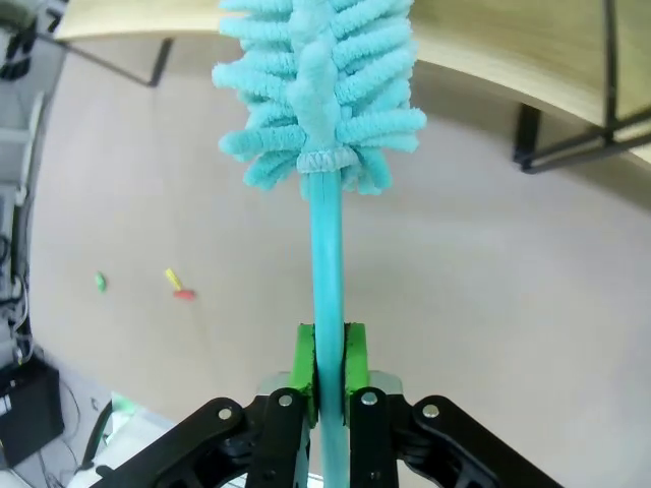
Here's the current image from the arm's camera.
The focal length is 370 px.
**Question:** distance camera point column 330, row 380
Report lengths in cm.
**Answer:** approximately 12.2 centimeters

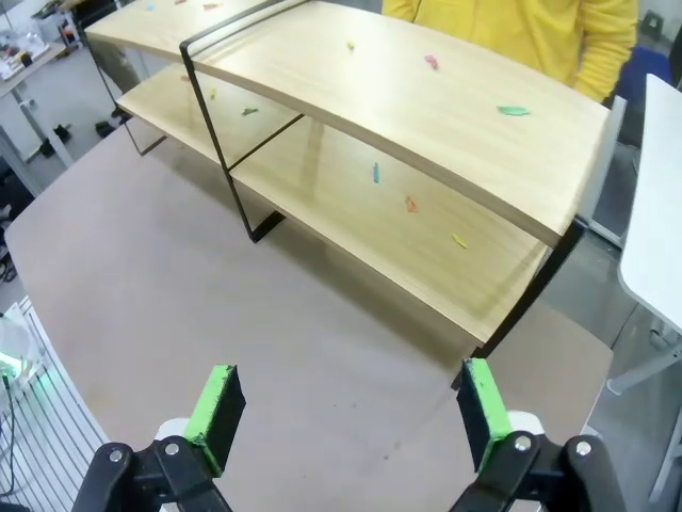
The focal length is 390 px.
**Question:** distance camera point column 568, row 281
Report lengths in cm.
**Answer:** approximately 141.3 centimeters

